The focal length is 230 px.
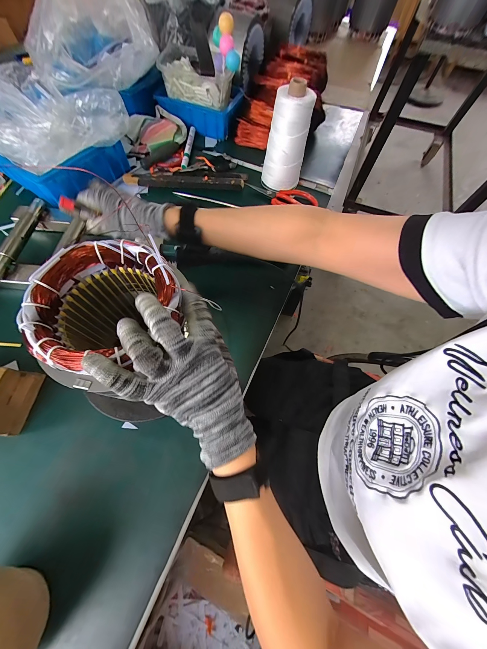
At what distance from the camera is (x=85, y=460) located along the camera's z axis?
0.30 metres

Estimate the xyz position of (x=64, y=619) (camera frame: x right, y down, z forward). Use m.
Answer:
(-0.193, 0.317, 0.245)

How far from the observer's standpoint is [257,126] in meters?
0.56

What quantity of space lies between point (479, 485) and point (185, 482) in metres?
0.29

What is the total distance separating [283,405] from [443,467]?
0.34m

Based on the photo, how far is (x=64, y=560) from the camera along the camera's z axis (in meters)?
0.26

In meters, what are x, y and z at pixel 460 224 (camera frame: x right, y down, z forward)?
(0.187, -0.086, 0.196)

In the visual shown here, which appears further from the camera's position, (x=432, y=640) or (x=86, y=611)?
(x=86, y=611)

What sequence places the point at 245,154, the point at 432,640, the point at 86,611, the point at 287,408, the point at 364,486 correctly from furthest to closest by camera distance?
the point at 245,154
the point at 287,408
the point at 86,611
the point at 364,486
the point at 432,640

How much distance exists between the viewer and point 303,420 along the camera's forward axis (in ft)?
1.44

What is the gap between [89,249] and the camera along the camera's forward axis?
227 millimetres

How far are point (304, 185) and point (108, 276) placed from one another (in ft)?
1.62

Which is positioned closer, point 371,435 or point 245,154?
point 371,435

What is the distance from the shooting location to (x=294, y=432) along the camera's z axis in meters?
0.44

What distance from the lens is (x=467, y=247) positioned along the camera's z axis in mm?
191

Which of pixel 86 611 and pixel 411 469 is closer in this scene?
pixel 411 469

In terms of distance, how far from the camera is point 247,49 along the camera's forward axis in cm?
53.7

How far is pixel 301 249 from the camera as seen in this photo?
0.993 feet

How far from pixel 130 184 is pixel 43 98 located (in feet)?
0.59

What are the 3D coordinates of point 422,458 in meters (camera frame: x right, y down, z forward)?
(0.146, 0.110, 0.186)

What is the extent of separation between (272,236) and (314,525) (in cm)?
43.9

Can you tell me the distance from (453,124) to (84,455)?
8.769 feet

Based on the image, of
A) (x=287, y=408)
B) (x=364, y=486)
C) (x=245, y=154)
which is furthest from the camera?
(x=245, y=154)
